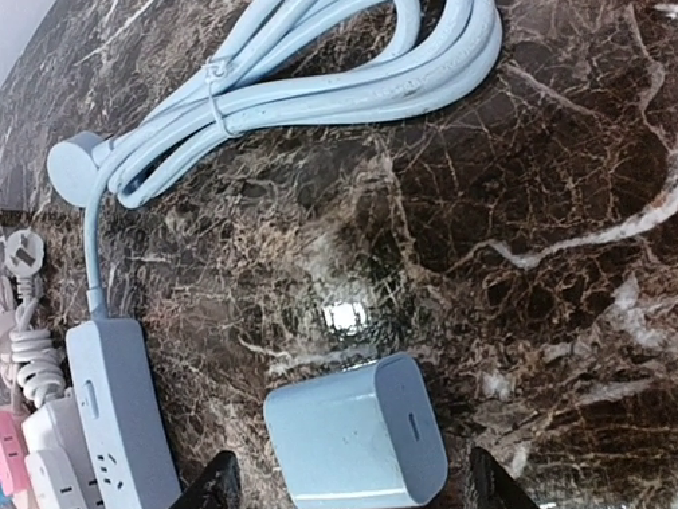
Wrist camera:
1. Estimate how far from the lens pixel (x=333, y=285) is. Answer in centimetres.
15.1
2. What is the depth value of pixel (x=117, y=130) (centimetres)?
23.3
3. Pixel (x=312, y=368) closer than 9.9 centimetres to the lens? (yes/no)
no
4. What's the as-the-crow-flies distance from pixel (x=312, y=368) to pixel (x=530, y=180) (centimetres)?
9.4
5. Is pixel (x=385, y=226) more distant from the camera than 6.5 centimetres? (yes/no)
yes
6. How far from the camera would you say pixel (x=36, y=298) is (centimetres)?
29.3
